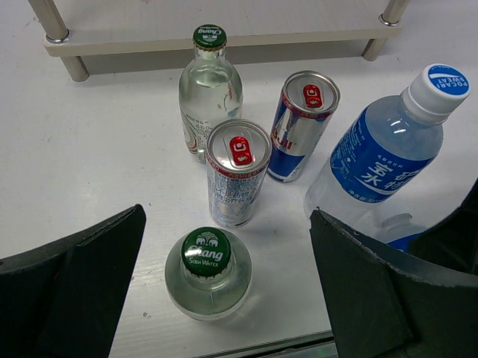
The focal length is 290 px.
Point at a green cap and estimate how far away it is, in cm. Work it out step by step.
Position in the image: (206, 246)
Edge pixels: (206, 227), (206, 277)
Size in the image = 277 − 227 = 50 px
Physical size ≈ 2.6 cm
Depth = focal length × physical size / size in the image = 290 × 2.6 / 50 = 15.1 cm
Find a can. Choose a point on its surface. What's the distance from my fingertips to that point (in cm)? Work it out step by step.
Where the fingertips would meet: at (226, 215), depth ≈ 14.9 cm
Can: at (309, 98), depth ≈ 25.7 cm
Ahead = object depth − fingertip depth = 25.7 − 14.9 = 10.8 cm
Right of the fingertips ≈ 6.9 cm
Down from the fingertips ≈ -9.0 cm
Total distance = √(ahead² + right² + down²) = √(10.8² + 6.9² + (-9.0)²) = 15.7 cm
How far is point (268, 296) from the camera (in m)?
0.30
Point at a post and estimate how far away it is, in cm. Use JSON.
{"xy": [392, 14], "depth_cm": 41.0}
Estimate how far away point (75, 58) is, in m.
0.39
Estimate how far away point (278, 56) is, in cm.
47.2
